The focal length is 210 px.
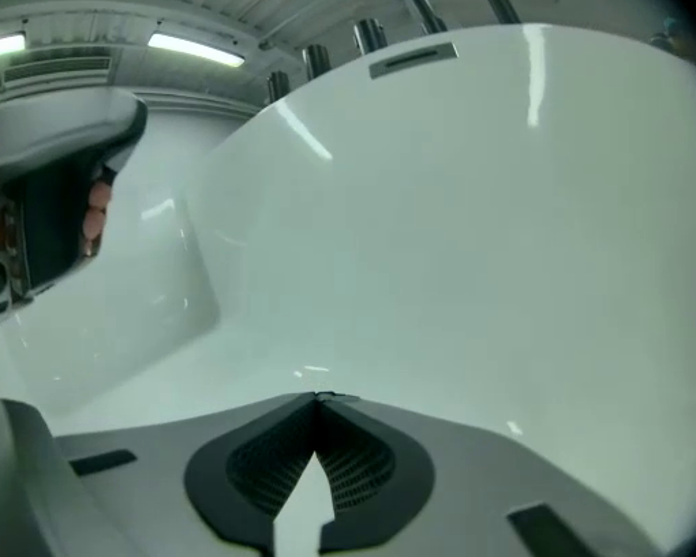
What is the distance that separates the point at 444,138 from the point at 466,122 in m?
0.03

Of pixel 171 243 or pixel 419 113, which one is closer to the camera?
pixel 419 113

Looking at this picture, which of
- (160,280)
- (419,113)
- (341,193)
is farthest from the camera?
(160,280)

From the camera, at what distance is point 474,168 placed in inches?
8.07

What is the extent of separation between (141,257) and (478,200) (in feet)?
2.33

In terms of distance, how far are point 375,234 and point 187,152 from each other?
3754 mm

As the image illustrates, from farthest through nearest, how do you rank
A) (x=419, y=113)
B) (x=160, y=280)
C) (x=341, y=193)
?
(x=160, y=280)
(x=341, y=193)
(x=419, y=113)

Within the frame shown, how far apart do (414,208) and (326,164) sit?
0.14 metres

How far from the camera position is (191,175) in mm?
470

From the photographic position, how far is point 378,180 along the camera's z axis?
0.849 feet

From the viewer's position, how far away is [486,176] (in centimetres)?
20.1

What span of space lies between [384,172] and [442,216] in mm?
90

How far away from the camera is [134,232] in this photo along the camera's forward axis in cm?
37.3

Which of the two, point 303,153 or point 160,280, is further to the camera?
point 160,280

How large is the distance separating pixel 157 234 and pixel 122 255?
118 millimetres

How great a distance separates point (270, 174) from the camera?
336mm

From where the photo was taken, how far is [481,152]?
196mm

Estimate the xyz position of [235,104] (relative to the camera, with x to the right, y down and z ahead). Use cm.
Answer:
(-173.0, -295.9, 254.8)

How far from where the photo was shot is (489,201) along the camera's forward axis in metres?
0.21

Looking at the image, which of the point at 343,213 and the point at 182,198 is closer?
the point at 343,213

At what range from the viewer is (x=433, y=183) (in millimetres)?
230

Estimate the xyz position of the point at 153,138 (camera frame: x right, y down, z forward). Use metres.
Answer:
(-2.664, -2.108, 1.851)

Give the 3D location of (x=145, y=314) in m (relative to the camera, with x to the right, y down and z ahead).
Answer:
(-0.535, 0.091, 0.386)
